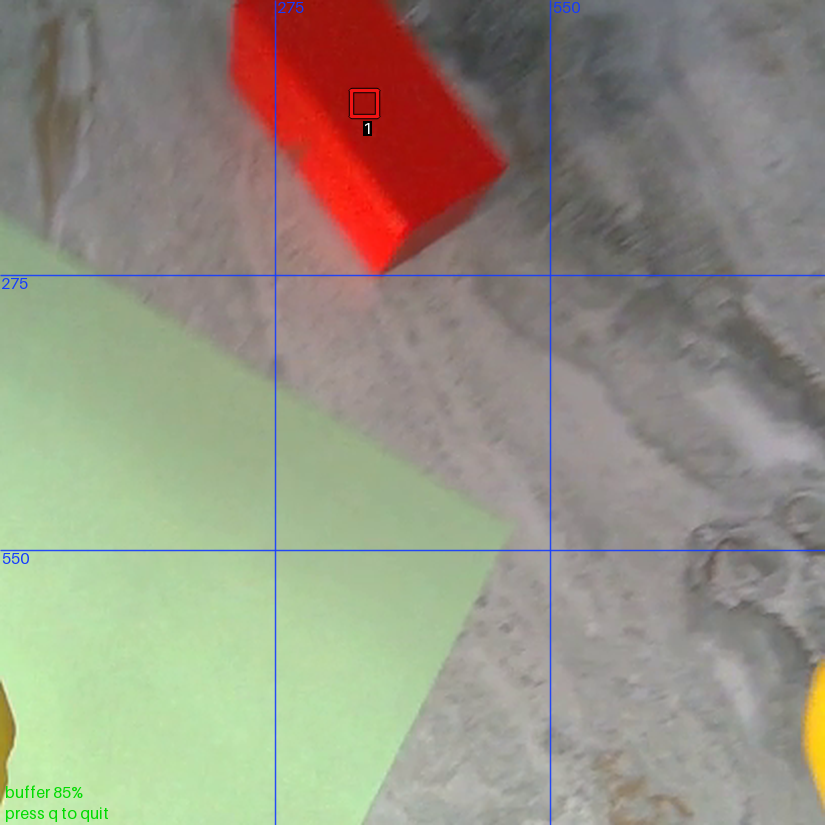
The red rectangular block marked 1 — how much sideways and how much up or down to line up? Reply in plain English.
Approximately 0.8 cm to the left and 5.8 cm up.
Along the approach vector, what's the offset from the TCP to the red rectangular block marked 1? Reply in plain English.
About 10.6 cm, forward only.
